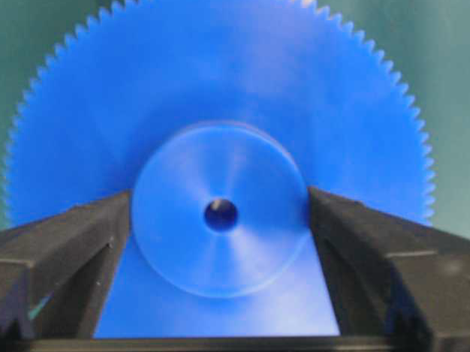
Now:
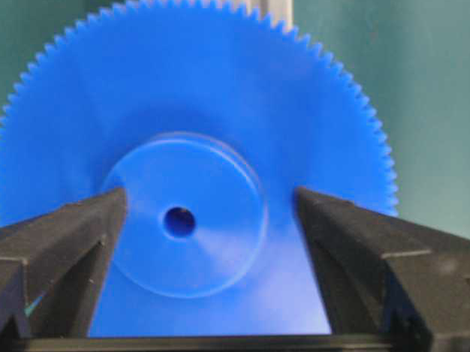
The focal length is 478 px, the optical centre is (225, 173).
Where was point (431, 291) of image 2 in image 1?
on the gripper
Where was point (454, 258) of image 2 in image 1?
on the gripper
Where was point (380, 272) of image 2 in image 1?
on the gripper
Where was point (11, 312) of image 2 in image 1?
on the gripper
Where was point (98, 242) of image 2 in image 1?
on the gripper
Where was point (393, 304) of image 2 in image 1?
on the gripper
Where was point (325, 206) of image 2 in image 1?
on the gripper
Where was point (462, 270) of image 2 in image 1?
on the gripper
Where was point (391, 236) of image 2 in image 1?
on the gripper
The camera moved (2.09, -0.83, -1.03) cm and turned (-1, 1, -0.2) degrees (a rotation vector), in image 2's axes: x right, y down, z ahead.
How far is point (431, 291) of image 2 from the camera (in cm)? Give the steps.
Same point in image 1: it moves with the camera, so can't triangulate
Depth: about 8.8 cm
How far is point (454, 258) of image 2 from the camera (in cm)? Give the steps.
Same point in image 1: it moves with the camera, so can't triangulate
Depth: about 9.3 cm
